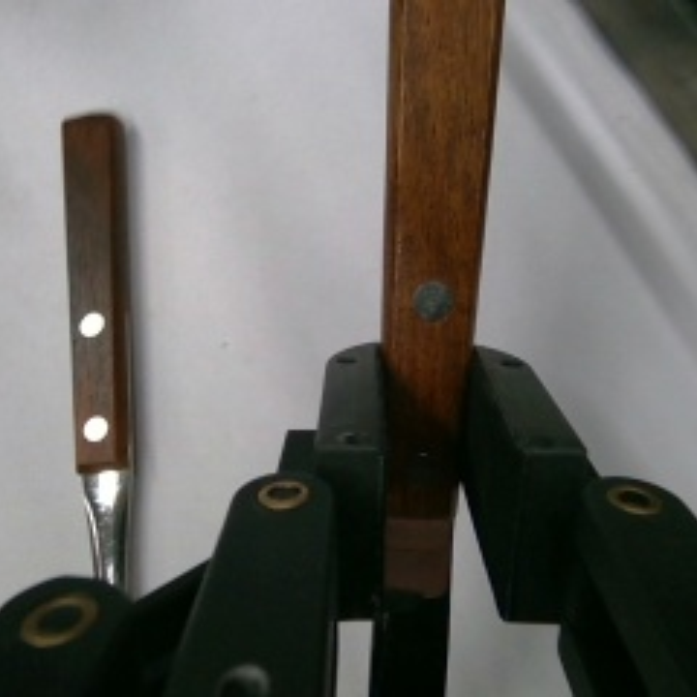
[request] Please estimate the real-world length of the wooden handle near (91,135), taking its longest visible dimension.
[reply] 3.7 in
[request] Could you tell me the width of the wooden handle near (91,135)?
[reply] 0.6 in
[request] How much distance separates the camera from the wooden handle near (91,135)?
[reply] 6.8 in
